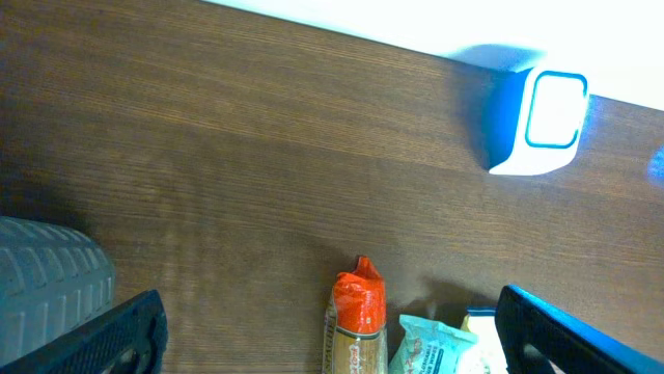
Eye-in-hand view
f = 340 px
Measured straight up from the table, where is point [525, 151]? approximately 6.3 cm
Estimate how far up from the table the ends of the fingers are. approximately 29.4 cm
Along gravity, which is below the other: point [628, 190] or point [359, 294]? point [628, 190]
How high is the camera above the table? approximately 39.0 cm
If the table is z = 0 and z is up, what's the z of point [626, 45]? approximately 10.5 cm
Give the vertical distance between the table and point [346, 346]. approximately 5.2 cm
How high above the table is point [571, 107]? approximately 8.4 cm
